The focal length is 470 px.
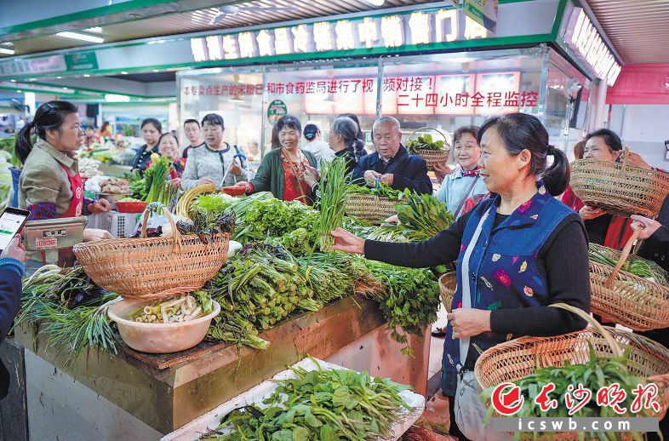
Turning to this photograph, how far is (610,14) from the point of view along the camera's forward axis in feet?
20.6

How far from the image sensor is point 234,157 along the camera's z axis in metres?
4.57

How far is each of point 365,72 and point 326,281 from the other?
5.24 metres

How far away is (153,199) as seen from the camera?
441cm

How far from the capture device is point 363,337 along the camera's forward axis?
2.59 meters

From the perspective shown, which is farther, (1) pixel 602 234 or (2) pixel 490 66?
(2) pixel 490 66

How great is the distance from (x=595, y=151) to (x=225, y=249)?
299 cm

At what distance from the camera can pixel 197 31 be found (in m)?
8.47

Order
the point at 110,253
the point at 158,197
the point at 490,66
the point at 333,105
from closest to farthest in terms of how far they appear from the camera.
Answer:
the point at 110,253
the point at 158,197
the point at 490,66
the point at 333,105

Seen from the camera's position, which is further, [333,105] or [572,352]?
[333,105]

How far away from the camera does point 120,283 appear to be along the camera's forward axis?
1.55 metres

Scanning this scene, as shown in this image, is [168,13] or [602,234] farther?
[168,13]

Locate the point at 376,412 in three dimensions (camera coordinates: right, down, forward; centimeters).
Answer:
(15, 69, 168)

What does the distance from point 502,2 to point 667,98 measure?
531 centimetres

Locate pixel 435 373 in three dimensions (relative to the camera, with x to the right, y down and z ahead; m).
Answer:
(0.86, 1.30, 3.97)

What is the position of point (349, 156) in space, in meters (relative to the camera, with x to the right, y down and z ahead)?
(0.15, -0.64, 4.65)

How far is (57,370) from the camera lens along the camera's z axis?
221 centimetres

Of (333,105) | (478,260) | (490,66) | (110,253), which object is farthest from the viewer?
(333,105)

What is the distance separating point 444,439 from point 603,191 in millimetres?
1731

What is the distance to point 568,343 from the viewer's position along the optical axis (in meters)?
1.73

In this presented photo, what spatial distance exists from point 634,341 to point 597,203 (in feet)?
4.32

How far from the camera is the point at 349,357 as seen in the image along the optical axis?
8.20 feet

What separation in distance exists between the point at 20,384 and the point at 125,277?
148 centimetres
